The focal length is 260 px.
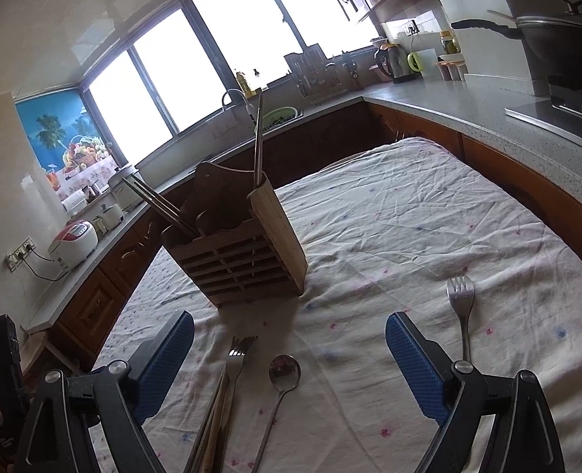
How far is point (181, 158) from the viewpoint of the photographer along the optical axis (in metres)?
2.02

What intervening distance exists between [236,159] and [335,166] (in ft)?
3.23

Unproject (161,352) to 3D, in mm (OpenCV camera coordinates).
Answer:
(-46, 41, 79)

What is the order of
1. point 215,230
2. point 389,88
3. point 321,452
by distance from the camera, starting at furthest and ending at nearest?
1. point 389,88
2. point 215,230
3. point 321,452

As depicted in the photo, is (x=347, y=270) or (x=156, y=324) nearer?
(x=347, y=270)

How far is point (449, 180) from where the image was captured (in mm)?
359

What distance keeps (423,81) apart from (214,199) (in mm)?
1196

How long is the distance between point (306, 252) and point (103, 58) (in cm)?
277.6

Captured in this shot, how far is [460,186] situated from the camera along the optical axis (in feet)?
1.10

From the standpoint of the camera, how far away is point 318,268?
0.34m

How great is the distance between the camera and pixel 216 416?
0.682ft

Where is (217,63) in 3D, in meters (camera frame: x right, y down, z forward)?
(-0.598, -1.426, 1.742)

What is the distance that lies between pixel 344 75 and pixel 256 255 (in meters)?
1.66

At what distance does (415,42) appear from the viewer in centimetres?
116.9

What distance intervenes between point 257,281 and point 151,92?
2377 mm

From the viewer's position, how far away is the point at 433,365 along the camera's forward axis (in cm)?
7.0

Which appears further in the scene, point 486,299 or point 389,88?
point 389,88

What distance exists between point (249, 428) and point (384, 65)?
162.1cm

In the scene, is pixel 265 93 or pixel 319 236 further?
pixel 265 93

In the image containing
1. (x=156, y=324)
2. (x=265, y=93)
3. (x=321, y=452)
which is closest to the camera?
(x=321, y=452)

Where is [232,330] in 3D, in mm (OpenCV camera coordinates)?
(-76, 121, 314)

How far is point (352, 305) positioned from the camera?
267 mm

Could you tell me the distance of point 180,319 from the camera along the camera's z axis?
99 millimetres
